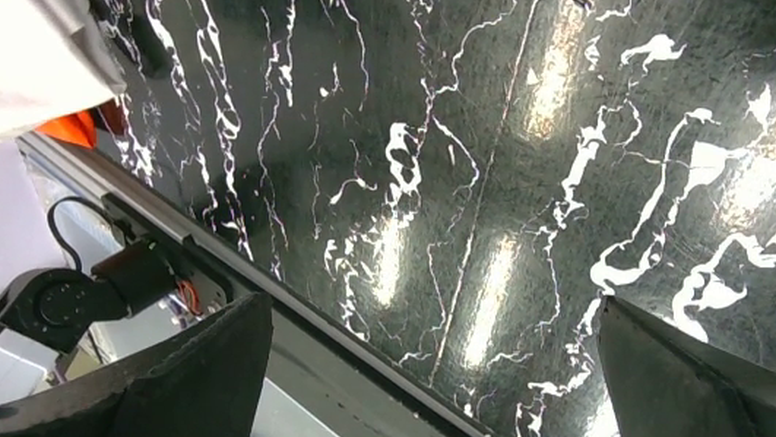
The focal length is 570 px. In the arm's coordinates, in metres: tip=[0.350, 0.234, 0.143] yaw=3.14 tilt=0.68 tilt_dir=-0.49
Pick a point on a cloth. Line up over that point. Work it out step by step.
Cloth: at (41, 65)
Where the gripper would land: (618, 137)
Gap right in the image ≈ -0.410 m
Gap up in the image ≈ -0.022 m, ignoring height (the point only appears above the landing spot because of the viewpoint)
Image right, in the arm's axes = (cos(yaw), sin(yaw)) = (cos(3.14), sin(3.14)) = (-1.000, 0.002)
Image up, in the arm's axes = (-sin(yaw), cos(yaw)) = (-0.002, -1.000)
Move = gap right × image right + gap up × image up = -0.410 × (-1.000, 0.002) + (-0.022) × (-0.002, -1.000) = (0.410, 0.021) m
Target = tip + move = (0.350, 0.234) + (0.410, 0.021) = (0.760, 0.255) m
Distance to move = √(0.410² + 0.021²) = 0.411 m
Lined up already (within 0.02 m)? 0.411 ≥ 0.02, so no
